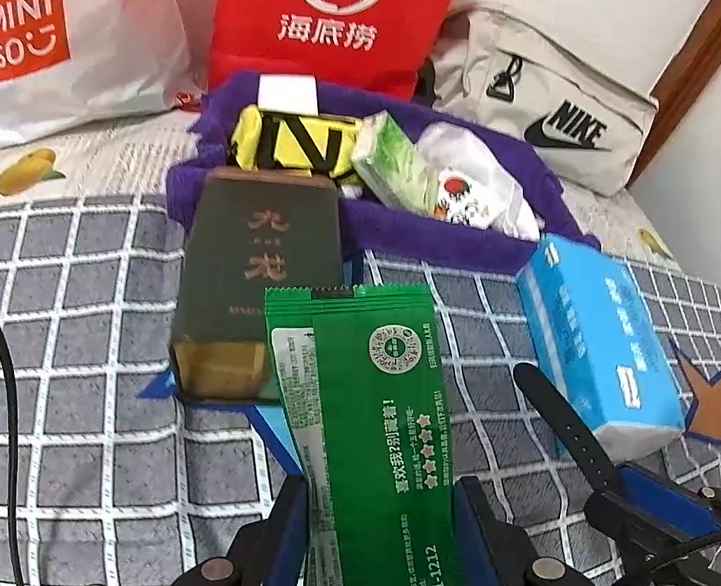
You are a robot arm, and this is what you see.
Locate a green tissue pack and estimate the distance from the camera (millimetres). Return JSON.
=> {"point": [395, 166], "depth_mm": 305}
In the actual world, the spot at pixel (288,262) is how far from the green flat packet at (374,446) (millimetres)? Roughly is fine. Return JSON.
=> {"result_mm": 109}
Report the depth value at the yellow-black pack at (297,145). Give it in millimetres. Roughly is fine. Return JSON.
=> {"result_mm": 310}
